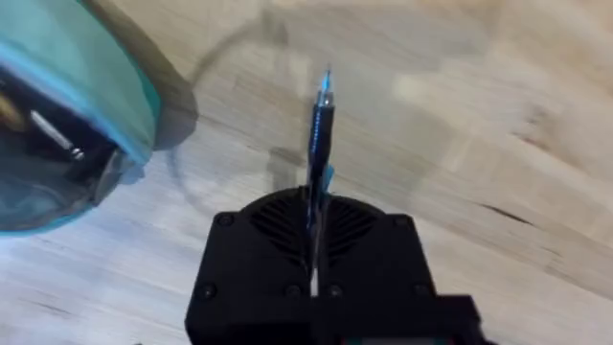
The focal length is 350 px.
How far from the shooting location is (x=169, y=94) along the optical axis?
9.46 inches

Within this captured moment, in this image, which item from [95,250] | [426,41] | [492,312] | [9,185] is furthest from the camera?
[492,312]

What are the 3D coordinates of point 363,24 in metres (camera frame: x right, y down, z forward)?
(0.035, -0.096, 0.235)

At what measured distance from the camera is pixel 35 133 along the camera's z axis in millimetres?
213

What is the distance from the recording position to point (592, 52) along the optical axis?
0.255 meters

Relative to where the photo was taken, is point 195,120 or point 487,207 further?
point 487,207

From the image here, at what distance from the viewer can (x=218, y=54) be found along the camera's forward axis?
0.767 feet

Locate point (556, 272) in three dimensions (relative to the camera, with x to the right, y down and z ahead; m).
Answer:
(0.230, 0.098, 0.327)

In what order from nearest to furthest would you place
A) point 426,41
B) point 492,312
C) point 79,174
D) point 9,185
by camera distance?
point 9,185, point 79,174, point 426,41, point 492,312

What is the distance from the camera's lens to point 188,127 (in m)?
0.250

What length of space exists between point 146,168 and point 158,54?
0.083 m

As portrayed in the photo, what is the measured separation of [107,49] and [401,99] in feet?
0.632

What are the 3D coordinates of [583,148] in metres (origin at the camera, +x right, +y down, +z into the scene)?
(0.221, -0.016, 0.284)

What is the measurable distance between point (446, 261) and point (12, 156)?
32.6cm

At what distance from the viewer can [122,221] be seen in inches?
10.67

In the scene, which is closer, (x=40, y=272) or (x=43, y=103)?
(x=43, y=103)

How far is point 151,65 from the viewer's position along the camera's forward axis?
0.233 metres

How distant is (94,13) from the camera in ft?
0.717

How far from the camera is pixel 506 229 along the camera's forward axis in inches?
12.02

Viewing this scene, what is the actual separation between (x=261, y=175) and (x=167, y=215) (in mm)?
80

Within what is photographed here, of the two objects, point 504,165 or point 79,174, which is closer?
point 79,174

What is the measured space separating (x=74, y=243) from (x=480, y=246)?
13.27 inches
